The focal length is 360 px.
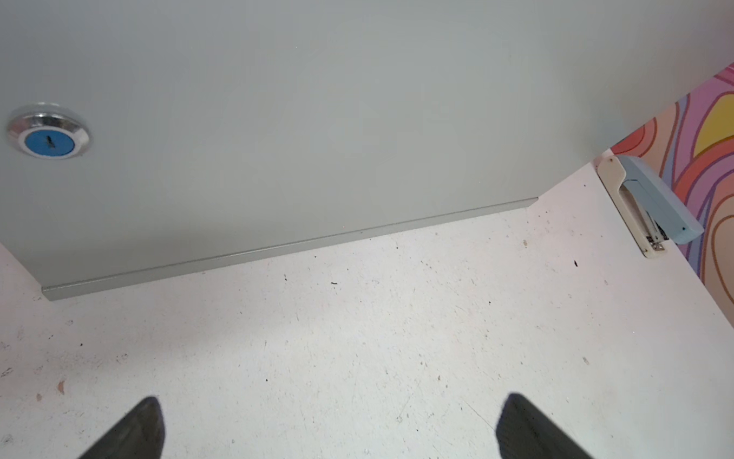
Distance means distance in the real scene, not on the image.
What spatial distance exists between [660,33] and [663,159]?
543 mm

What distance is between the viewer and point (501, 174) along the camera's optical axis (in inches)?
14.53

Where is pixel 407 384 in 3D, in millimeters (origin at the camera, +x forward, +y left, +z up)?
(338, -34, -129)

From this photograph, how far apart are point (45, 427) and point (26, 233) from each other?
0.13 metres

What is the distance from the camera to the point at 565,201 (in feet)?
1.84

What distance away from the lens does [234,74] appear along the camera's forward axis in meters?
0.14

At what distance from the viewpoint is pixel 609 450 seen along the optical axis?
0.40 meters

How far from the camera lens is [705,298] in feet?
1.95

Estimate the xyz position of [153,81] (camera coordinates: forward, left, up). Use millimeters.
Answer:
(130, 82, 54)

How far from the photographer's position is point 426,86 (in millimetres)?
199

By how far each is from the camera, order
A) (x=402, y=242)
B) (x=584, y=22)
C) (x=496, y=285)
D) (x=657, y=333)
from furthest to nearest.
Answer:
(x=657, y=333) → (x=496, y=285) → (x=402, y=242) → (x=584, y=22)

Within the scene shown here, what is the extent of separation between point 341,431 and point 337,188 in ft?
0.60

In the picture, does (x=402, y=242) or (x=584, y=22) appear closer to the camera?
(x=584, y=22)

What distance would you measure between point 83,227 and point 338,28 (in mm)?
175

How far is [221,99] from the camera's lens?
0.15 metres

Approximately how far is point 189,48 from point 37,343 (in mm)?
241

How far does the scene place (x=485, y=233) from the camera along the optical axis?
1.517 feet

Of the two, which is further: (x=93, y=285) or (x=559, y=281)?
(x=559, y=281)

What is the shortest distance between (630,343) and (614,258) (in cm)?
11.3

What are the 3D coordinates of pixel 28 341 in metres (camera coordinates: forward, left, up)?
(0.233, 0.236, -0.072)

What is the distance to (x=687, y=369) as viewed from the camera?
508mm

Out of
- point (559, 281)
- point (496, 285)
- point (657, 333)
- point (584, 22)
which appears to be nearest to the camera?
point (584, 22)

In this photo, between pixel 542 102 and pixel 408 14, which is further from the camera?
pixel 542 102
